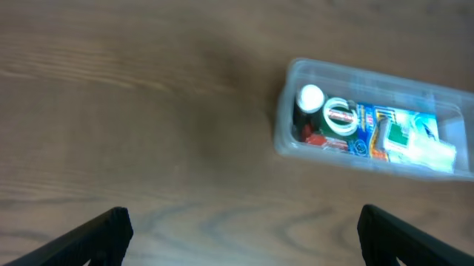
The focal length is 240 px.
open gripper how much for the white cap? About 3.5 centimeters
So how far away from us is the white cap in this picture? About 31.2 centimeters
